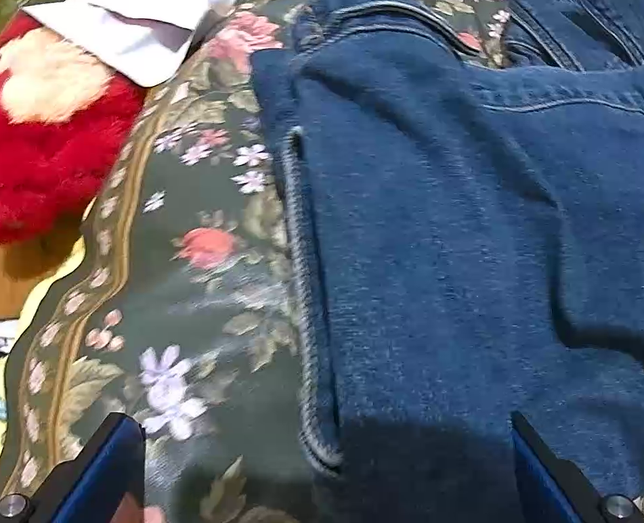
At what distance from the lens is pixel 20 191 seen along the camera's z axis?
0.787 ft

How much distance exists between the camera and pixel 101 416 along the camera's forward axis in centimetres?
10.9

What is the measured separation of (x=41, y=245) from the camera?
0.981 ft

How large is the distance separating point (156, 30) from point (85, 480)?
0.40m

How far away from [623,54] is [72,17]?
46.2 centimetres

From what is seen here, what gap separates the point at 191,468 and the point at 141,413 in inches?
0.90

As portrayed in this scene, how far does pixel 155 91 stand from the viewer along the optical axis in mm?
310

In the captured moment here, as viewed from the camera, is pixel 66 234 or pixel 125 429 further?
pixel 66 234

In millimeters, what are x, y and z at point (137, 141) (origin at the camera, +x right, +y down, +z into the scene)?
(-94, -64, 194)

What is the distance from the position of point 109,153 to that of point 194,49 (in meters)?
0.14

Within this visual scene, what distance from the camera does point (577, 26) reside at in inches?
8.21

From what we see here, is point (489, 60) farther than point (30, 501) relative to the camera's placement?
Yes

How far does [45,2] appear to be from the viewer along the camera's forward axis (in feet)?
3.08

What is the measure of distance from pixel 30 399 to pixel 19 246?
9.85 inches

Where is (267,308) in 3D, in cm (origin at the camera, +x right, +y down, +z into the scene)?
(-1.7, 1.5, 13.1)

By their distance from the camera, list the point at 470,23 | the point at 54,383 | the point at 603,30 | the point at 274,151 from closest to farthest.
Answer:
the point at 54,383 < the point at 274,151 < the point at 603,30 < the point at 470,23

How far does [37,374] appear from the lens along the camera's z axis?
126mm

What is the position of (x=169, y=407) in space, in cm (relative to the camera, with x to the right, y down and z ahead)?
(-4.6, 4.3, 11.3)

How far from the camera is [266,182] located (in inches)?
6.35

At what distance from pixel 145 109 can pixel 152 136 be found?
53mm

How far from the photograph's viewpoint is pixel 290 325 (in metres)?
0.13

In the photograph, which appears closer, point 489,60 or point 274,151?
point 274,151

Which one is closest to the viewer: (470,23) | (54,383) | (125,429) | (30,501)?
(30,501)
